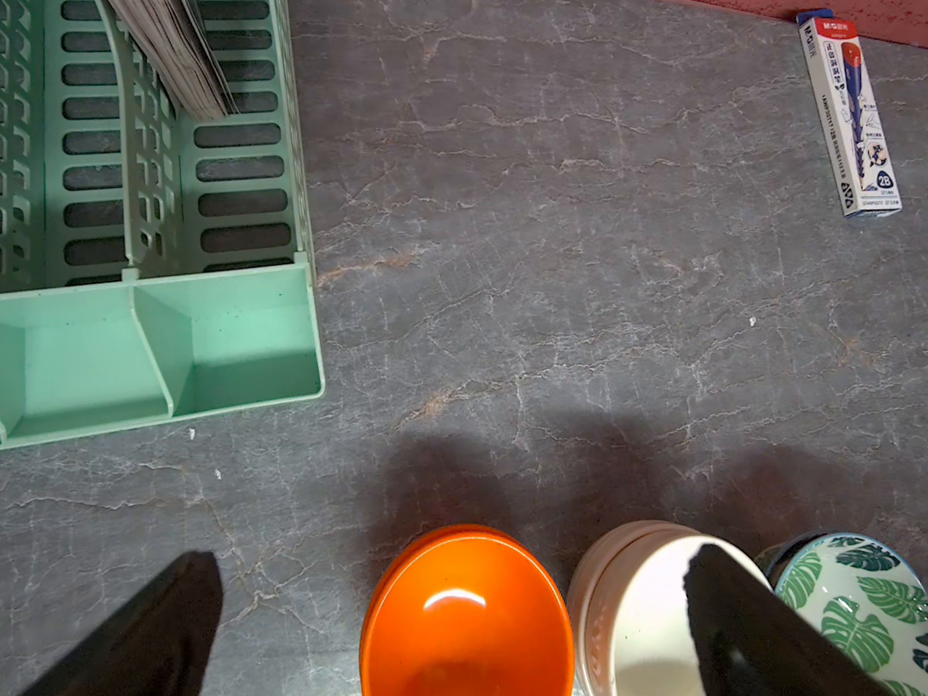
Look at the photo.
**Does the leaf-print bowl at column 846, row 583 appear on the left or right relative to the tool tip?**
Right for the leaf-print bowl at column 846, row 583.

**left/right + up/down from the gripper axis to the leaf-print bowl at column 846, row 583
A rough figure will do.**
The gripper should go 28cm to the right and 23cm down.

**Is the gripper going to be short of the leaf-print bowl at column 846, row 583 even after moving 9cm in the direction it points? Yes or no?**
yes

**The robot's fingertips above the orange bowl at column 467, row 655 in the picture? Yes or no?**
Yes.

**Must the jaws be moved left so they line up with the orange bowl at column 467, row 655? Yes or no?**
no

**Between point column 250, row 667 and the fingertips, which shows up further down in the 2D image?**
Point column 250, row 667 is further down in the 2D image.

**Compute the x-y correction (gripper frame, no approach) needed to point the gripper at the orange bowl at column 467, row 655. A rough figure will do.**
The alignment correction needed for the orange bowl at column 467, row 655 in the tool frame is 1cm to the right and 22cm down.

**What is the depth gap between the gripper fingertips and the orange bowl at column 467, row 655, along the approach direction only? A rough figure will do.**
About 11cm.

